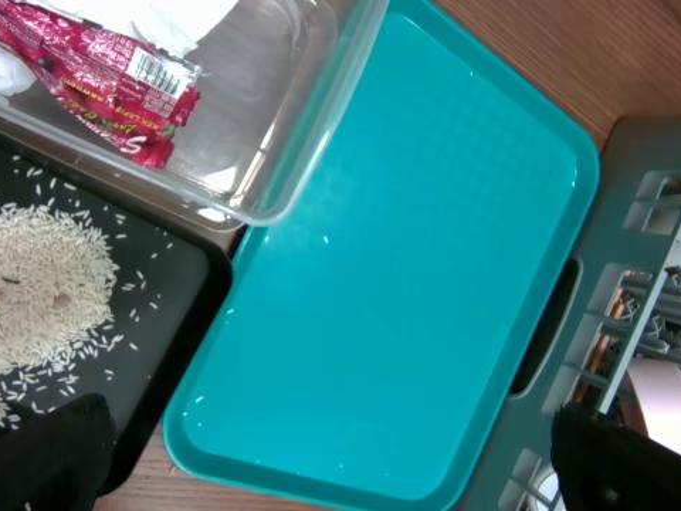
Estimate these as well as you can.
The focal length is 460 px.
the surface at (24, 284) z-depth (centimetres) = 29.5
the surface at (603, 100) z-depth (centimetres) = 47.9
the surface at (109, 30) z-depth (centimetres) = 26.3
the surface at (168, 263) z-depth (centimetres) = 33.0
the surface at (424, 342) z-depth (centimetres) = 42.6
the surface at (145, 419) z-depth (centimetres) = 33.3
